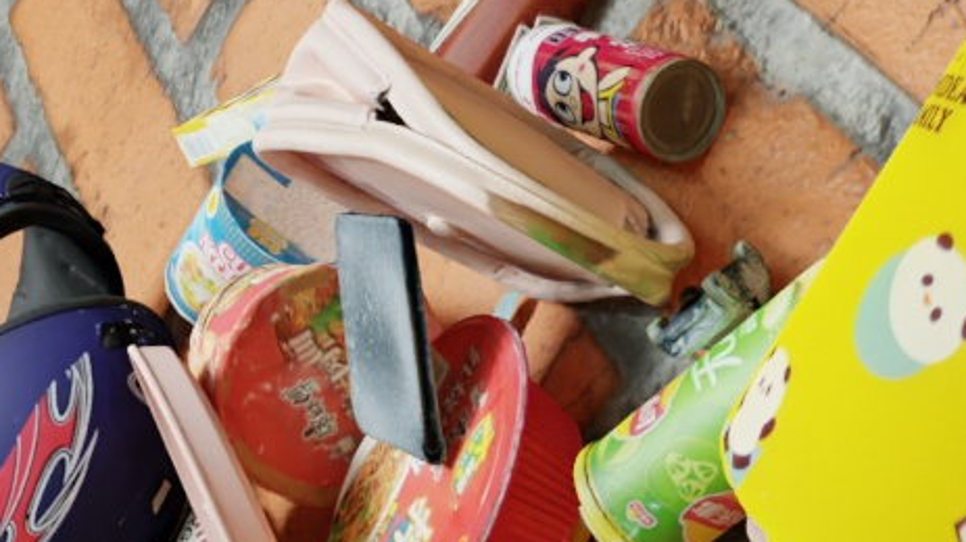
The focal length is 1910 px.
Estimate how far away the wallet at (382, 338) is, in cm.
95.0
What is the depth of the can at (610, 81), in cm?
100.5
